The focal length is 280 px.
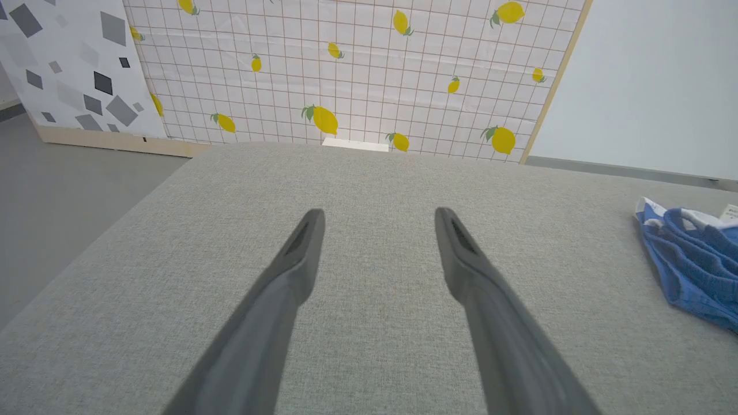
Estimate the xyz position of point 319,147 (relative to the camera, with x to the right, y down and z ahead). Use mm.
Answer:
(-79, -82, 464)

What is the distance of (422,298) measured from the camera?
9.09 inches

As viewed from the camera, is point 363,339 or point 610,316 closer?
point 363,339

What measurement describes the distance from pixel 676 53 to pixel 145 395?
5.047ft

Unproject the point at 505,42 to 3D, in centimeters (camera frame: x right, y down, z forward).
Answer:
(38.2, -42.6, 77.3)

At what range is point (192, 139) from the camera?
1021mm

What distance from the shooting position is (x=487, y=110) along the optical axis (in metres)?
0.881

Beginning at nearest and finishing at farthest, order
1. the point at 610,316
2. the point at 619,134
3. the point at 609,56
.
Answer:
the point at 610,316 → the point at 609,56 → the point at 619,134

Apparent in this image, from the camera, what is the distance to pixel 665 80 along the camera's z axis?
3.156 feet

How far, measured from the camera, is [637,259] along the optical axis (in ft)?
0.921

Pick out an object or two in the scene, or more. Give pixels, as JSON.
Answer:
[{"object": "garment", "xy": [692, 262]}]

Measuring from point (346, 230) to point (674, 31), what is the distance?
132.9 cm

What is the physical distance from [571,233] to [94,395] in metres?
0.426

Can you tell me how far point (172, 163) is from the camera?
1049 mm

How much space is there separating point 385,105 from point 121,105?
0.906 metres

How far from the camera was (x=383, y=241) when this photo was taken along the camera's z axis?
28.0cm

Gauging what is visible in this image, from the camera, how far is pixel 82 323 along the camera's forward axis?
0.647 ft

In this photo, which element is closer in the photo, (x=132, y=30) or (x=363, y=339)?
(x=363, y=339)
